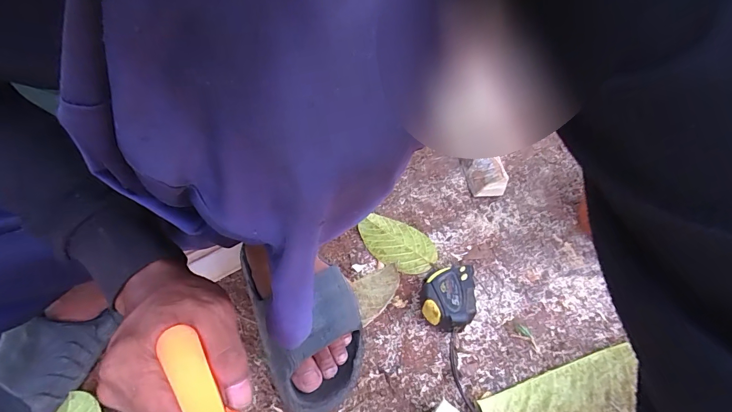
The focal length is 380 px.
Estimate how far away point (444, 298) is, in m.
0.462
